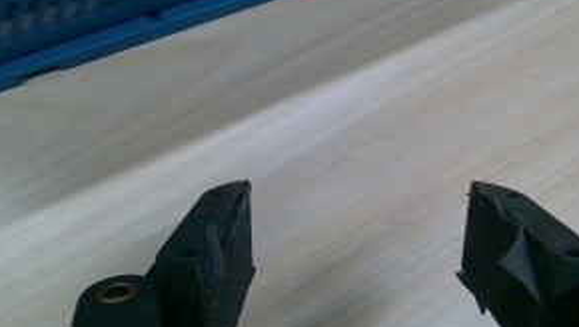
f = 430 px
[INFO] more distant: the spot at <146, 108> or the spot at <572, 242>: The spot at <146, 108>
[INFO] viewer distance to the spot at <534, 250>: 0.073 m
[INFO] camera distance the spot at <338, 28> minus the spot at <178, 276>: 0.100 m
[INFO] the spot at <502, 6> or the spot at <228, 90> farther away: The spot at <502, 6>
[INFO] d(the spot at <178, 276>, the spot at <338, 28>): 0.128 m
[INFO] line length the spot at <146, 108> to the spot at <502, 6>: 0.154 m
